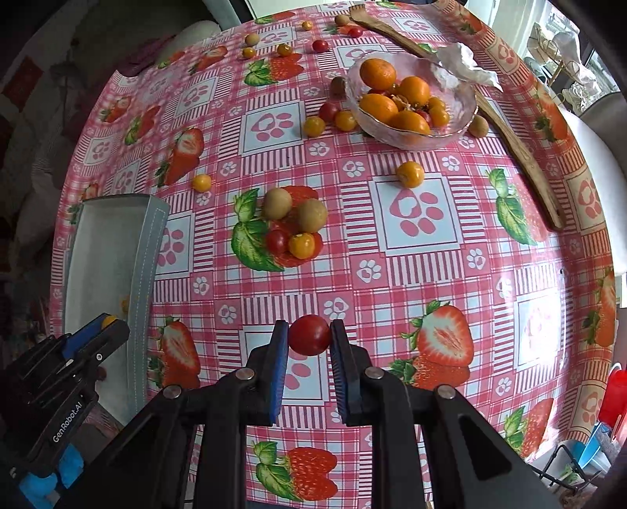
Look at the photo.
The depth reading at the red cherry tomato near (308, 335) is 11.4 cm.
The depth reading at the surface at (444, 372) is 16.6 cm.
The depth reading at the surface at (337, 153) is 21.3 cm.
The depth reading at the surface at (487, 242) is 17.3 cm.
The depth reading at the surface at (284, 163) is 22.3 cm.
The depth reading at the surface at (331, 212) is 20.6 cm.
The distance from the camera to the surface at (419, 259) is 18.6 cm.
